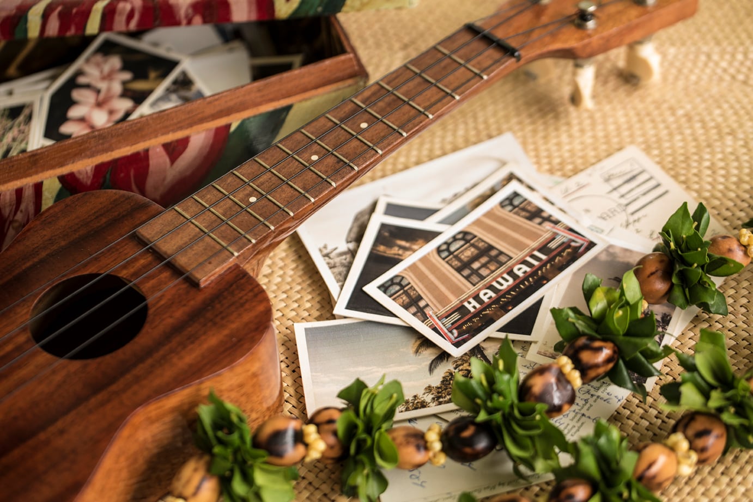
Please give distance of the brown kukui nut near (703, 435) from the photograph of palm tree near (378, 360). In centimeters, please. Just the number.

16.9

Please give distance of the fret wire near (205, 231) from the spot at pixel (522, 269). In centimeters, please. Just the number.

18.0

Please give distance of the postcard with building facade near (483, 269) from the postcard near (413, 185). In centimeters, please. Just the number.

8.0

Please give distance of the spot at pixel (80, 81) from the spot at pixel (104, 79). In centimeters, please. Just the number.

1.5

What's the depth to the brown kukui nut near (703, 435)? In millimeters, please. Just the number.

476

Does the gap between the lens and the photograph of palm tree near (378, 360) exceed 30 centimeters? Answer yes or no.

yes

